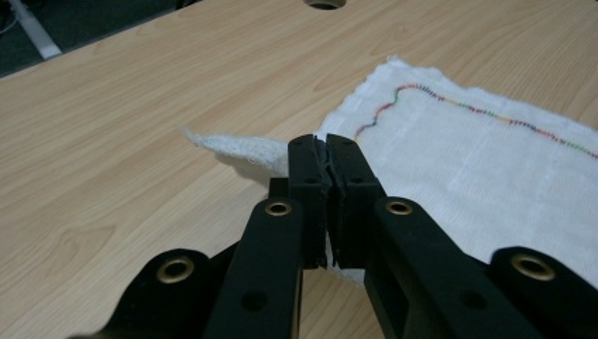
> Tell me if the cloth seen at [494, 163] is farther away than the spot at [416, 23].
no
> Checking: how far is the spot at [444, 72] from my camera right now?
277 mm.
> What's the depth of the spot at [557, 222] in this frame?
Around 192 mm.
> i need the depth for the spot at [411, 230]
67 mm, roughly.
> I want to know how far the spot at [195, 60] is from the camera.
About 270 mm from the camera.
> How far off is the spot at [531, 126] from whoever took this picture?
Around 242 mm.
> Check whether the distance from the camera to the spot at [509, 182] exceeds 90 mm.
yes
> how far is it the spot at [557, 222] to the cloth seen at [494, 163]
My estimate is 52 mm.
